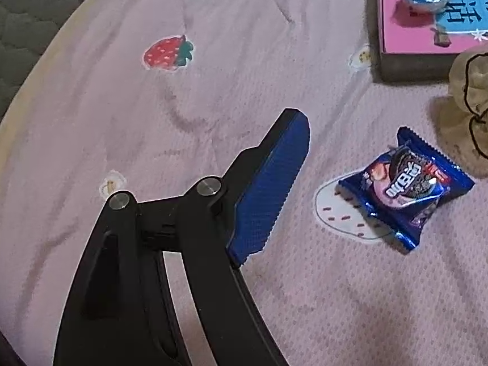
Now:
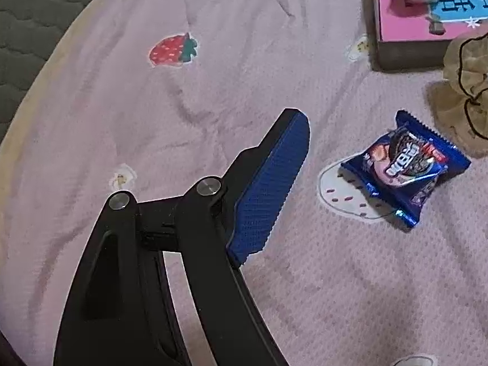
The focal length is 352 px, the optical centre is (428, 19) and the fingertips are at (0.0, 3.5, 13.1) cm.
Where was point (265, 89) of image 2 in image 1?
[262, 98]
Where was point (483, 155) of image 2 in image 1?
[487, 176]
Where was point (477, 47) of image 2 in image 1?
[484, 63]
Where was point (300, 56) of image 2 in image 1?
[300, 65]
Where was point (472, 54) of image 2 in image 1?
[479, 70]
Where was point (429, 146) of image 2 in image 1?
[432, 166]
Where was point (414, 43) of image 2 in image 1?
[418, 55]
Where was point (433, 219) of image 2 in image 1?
[433, 241]
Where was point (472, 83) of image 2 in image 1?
[478, 100]
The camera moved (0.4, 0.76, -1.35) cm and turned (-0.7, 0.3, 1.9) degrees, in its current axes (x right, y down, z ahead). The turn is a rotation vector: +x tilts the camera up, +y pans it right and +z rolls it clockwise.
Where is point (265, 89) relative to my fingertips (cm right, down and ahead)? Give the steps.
In image 1: (262, 98)
Lens distortion: too large to triangulate
Depth by eye ≈ 29.6 cm
Right of the camera ≈ -15.1 cm
Down from the camera ≈ 6.4 cm
Offset = (right, down, depth) − fingertips = (-15.1, 6.4, 29.6) − (0.0, 3.5, 13.1) = (-15.1, 2.9, 16.5) cm
Would closing now pinch that exact spot? no
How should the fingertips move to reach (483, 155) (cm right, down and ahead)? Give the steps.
In image 1: (487, 176)
Lens distortion: too large to triangulate
Depth by eye ≈ 27.0 cm
Right of the camera ≈ 4.6 cm
Down from the camera ≈ 11.1 cm
Offset = (right, down, depth) − fingertips = (4.6, 11.1, 27.0) − (0.0, 3.5, 13.1) = (4.6, 7.6, 13.9) cm
Would closing now pinch that exact spot? no
